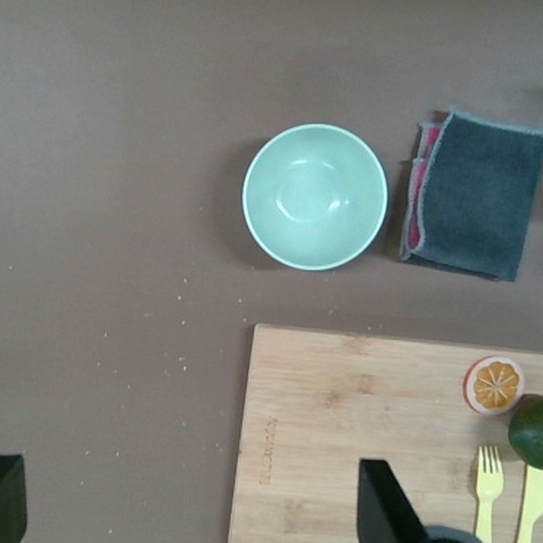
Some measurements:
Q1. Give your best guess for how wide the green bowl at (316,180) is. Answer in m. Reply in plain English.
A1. The real-world width of the green bowl at (316,180) is close to 0.120 m.

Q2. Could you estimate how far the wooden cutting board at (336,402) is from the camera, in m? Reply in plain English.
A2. From where the picture was taken, the wooden cutting board at (336,402) is about 0.533 m away.

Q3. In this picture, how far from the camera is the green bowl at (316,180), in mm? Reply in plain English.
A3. The green bowl at (316,180) has a depth from the camera of 501 mm.

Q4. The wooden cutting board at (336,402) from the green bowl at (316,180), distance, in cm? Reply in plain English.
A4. In the real scene, the wooden cutting board at (336,402) and the green bowl at (316,180) are separated by 20.8 cm, point to point.

